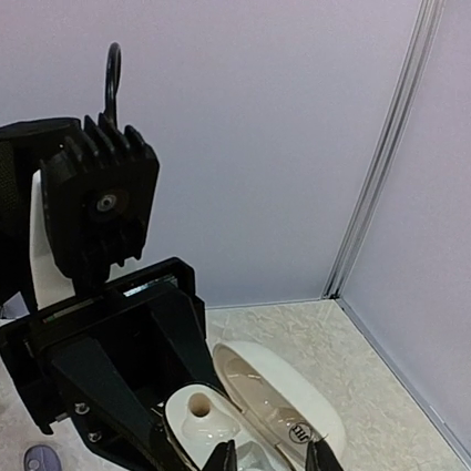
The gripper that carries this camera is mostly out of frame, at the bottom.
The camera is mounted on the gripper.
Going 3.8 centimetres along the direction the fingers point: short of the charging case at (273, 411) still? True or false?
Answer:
false
